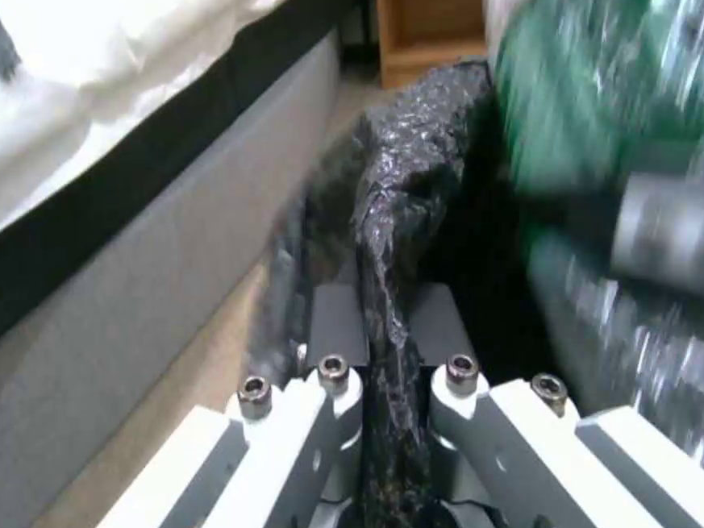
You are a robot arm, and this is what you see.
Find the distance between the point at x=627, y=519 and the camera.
roughly 6.0 cm

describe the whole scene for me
a white and grey gripper is pinching a shiny, crinkled black plastic bag or liner in the middle of the view. on the left there's something long and grey with a black band and white material on top, and on the right there's a blurry green and clear shiny shape with a grey part in front of it. a light wooden piece of furniture stands on the tan floor in the back.

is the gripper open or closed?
it's closed on the black plastic.

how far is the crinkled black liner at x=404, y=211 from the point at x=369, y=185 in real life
roughly 1.1 cm

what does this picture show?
it shows a robot-style gripper holding a piece of crinkly black plastic, with a tan floor and some wooden furniture behind it.

